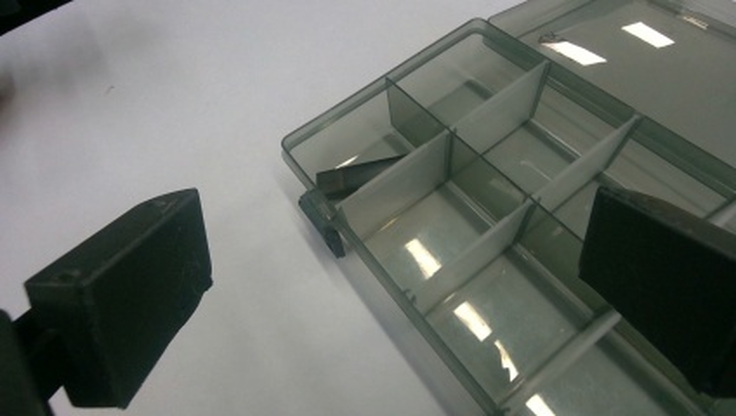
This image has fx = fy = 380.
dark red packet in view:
No
closer to viewer the table at (174, 104) vs the spot at (262, 229):
The spot at (262, 229)
estimated depth of the spot at (570, 259):
15.1 cm
camera proximity the spot at (285, 255) vs the spot at (259, 110):
The spot at (285, 255)
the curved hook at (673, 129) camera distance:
Not found
the box at (521, 215) camera range:
15.1 cm
